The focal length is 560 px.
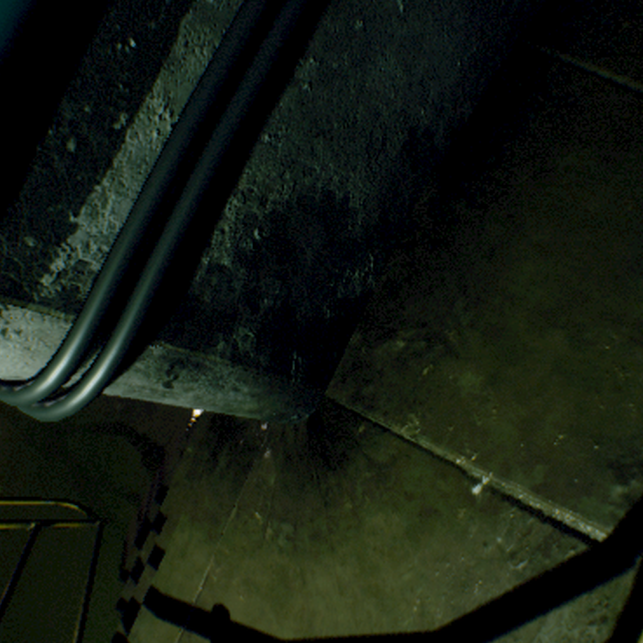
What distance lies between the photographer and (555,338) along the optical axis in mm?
1893

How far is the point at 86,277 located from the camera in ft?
4.81

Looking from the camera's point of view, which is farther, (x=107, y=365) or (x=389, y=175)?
(x=389, y=175)

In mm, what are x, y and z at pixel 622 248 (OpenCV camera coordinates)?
(1038, -254, 1835)

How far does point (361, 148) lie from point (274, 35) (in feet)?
2.02

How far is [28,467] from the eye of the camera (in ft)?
17.4

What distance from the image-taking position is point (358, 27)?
1753mm

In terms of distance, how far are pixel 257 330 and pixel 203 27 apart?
0.97 m

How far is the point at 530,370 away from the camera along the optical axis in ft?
6.28

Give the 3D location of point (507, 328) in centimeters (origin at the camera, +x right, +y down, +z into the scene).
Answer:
(69, 2, 200)

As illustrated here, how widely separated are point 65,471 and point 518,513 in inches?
159

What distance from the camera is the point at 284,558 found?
2300 millimetres

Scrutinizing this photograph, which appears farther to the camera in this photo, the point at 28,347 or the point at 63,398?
the point at 63,398

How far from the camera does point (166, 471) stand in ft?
11.9

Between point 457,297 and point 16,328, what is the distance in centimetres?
148

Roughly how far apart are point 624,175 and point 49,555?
16.3 ft

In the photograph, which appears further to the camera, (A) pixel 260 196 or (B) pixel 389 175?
(B) pixel 389 175

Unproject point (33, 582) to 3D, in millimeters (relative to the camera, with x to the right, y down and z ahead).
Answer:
(-2294, 2089, 4793)

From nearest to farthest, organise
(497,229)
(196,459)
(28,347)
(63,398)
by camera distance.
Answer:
(28,347)
(63,398)
(497,229)
(196,459)

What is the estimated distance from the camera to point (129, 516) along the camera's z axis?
4.13 metres

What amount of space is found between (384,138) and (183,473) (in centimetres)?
217

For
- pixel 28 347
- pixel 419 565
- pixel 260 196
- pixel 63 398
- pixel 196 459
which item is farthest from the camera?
pixel 196 459

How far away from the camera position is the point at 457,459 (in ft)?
6.53
